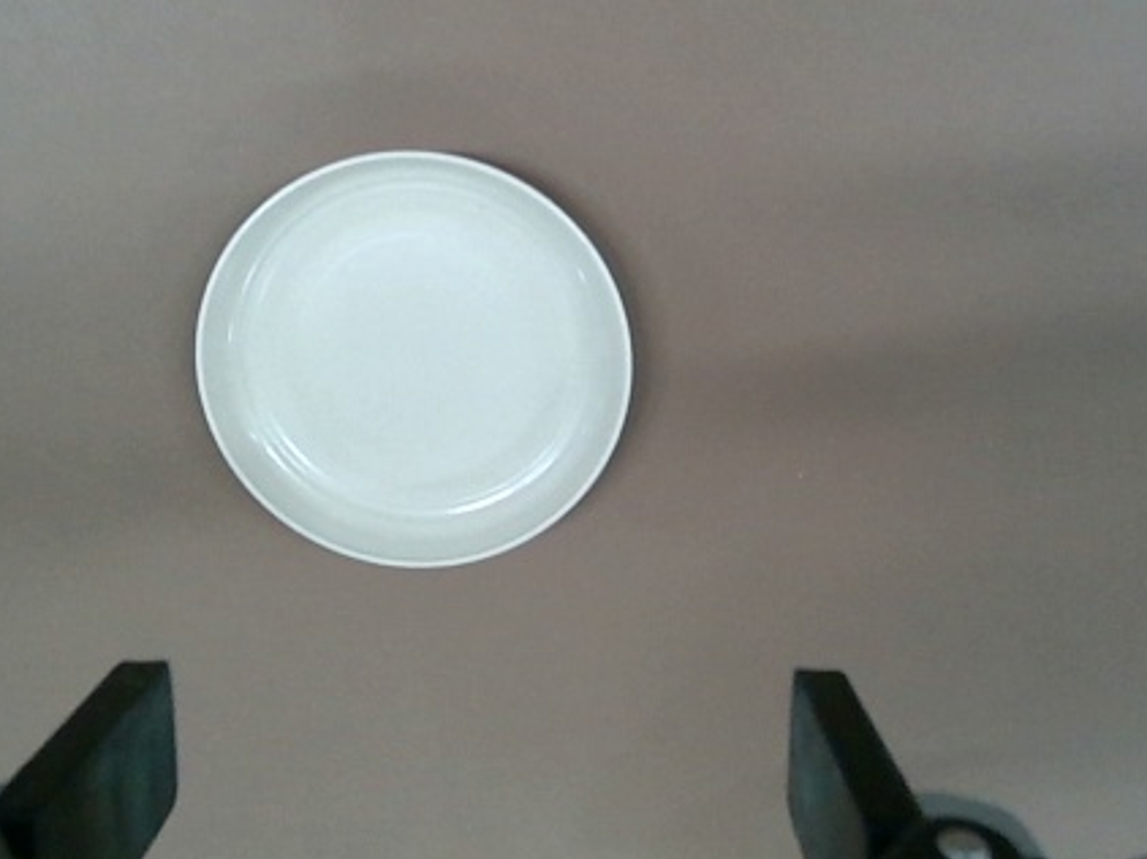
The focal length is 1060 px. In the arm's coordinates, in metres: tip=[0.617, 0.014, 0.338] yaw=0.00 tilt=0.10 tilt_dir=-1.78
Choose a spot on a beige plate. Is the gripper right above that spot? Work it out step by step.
Beige plate: pixel (414, 360)
Going straight down, the gripper lands at: (544, 286)
Offset right in the picture ≈ -0.062 m
Offset up in the picture ≈ -0.035 m
Picture right, in the arm's axes = (cos(yaw), sin(yaw)) = (cos(0.00), sin(0.00)) = (1.000, 0.000)
Picture up, in the arm's axes = (-sin(yaw), cos(yaw)) = (0.000, 1.000)
Move = offset right · picture right + offset up · picture up = -0.062 · (1.000, 0.000) + (-0.035) · (0.000, 1.000) = (-0.062, -0.035) m
Target = tip + move = (0.617, 0.014) + (-0.062, -0.035) = (0.555, -0.021) m
Distance to move = √((-0.062)² + (-0.035)²) = 0.071 m
Lined up (within 0.02 m)? 0.071 ≥ 0.02, so no
